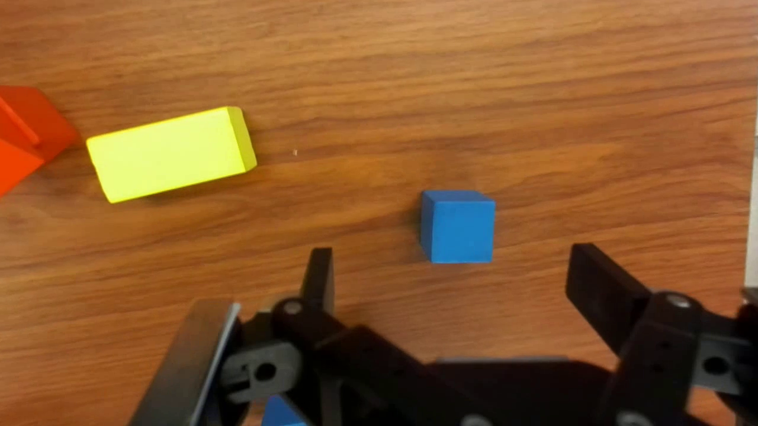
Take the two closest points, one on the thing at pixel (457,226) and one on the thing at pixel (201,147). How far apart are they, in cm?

7.9 cm.

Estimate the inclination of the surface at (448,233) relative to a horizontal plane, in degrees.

2 degrees.

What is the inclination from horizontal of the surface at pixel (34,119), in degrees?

88 degrees.

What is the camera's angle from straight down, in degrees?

14 degrees.

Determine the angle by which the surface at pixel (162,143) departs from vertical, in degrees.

89 degrees.

